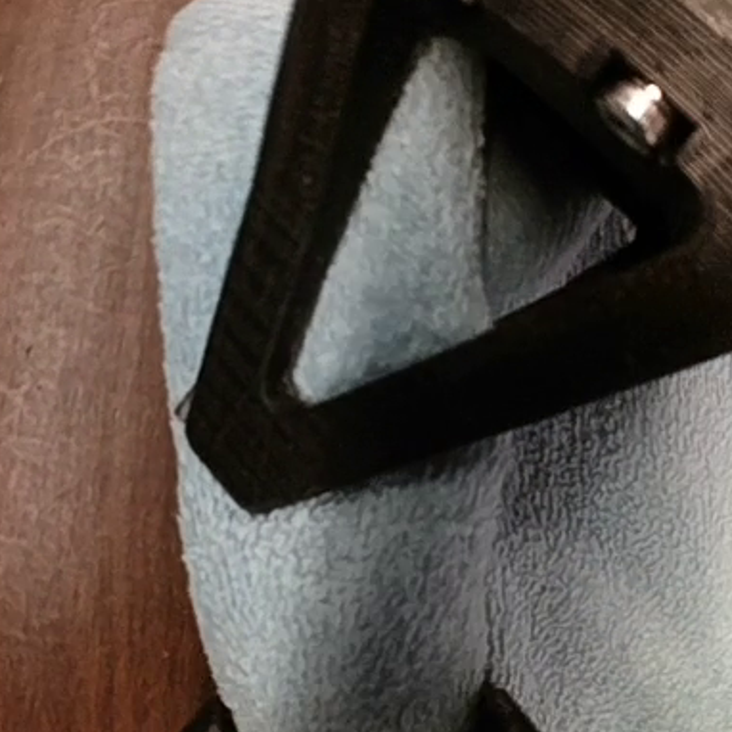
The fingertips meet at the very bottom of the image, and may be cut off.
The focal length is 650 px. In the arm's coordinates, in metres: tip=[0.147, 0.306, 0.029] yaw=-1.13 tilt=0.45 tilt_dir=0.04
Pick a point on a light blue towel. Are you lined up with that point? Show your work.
Light blue towel: at (681, 564)
Where the gripper would land: (359, 721)
Gap right in the image ≈ 0.062 m
Gap up in the image ≈ 0.017 m
Image right, in the arm's axes = (cos(yaw), sin(yaw)) = (cos(-1.13), sin(-1.13)) = (0.427, -0.904)
Image up, in the arm's axes = (-sin(yaw), cos(yaw)) = (0.904, 0.427)
Move = gap right × image right + gap up × image up = 0.062 × (0.427, -0.904) + 0.017 × (0.904, 0.427) = (0.042, -0.049) m
Goal = tip + move = (0.147, 0.306) + (0.042, -0.049) = (0.189, 0.257) m
Length of the move = √(0.042² + (-0.049)²) = 0.065 m
Lined up (within 0.02 m)? 0.065 ≥ 0.02, so no
